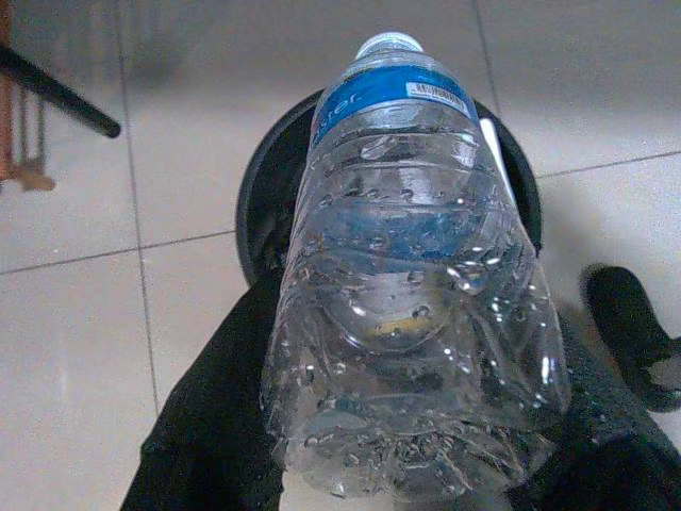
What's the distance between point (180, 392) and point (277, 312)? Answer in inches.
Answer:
approximately 0.8in
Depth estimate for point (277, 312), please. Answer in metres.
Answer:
approximately 0.076m
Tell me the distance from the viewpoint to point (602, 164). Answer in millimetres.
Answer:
approximately 597mm
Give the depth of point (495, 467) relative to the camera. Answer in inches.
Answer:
approximately 2.6in
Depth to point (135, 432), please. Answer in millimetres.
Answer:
approximately 627mm
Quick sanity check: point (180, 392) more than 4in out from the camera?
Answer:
no
